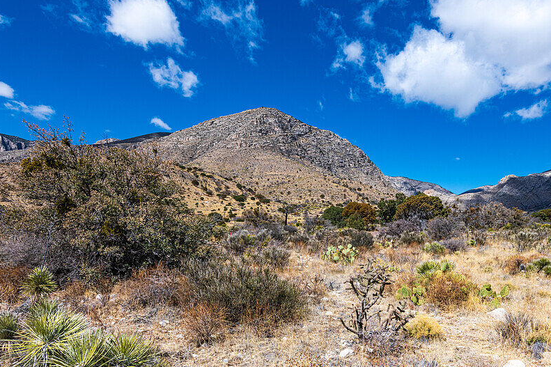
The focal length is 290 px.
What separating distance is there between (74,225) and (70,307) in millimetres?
3276

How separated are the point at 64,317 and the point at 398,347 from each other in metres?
4.43

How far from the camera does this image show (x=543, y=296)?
20.4 ft

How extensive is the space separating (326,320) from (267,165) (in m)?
63.7

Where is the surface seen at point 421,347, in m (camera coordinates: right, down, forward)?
(2.25, 2.57, 4.39)

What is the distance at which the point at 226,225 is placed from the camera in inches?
845

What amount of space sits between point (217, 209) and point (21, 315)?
102ft

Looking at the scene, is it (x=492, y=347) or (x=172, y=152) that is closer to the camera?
(x=492, y=347)

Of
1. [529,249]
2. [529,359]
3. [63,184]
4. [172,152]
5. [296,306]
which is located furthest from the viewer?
[172,152]

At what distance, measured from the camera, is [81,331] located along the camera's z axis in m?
3.10

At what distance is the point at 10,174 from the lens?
27.5ft

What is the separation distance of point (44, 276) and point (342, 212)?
23.0 m

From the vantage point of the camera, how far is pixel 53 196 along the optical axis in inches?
334

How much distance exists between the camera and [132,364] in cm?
278

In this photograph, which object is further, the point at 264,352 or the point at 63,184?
the point at 63,184

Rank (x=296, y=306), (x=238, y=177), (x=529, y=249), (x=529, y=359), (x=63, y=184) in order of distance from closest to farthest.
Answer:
(x=529, y=359) → (x=296, y=306) → (x=63, y=184) → (x=529, y=249) → (x=238, y=177)

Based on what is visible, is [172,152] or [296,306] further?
[172,152]

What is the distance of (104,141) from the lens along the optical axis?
12.0 meters

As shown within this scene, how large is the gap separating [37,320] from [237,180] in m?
58.4

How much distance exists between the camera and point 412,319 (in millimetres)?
5435

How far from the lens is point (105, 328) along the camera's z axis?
4.62m

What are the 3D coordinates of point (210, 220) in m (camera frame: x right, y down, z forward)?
(-2.58, 1.52, 11.18)

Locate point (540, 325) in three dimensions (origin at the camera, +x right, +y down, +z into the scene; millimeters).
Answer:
(4239, 2302, 4595)
